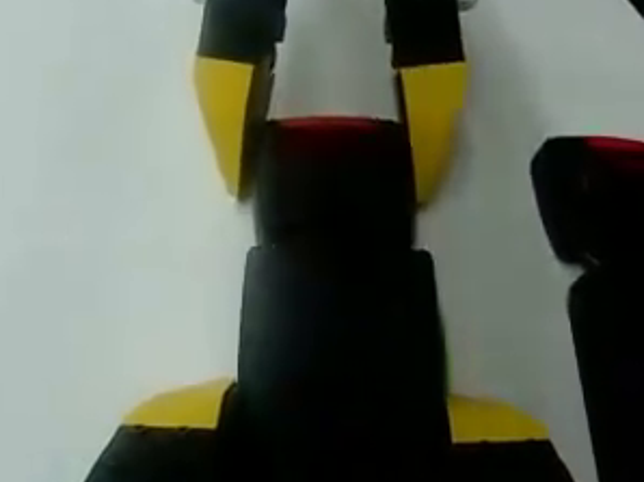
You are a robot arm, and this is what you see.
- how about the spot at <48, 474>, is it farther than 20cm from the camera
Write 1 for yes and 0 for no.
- 0
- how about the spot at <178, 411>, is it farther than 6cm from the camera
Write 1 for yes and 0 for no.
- 1
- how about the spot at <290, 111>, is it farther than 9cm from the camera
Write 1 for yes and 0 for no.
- 1
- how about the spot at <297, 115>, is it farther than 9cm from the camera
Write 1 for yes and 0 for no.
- 1
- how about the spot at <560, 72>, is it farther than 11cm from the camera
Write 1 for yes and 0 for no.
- 1
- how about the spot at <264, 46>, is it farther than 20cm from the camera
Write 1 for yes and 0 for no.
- 0
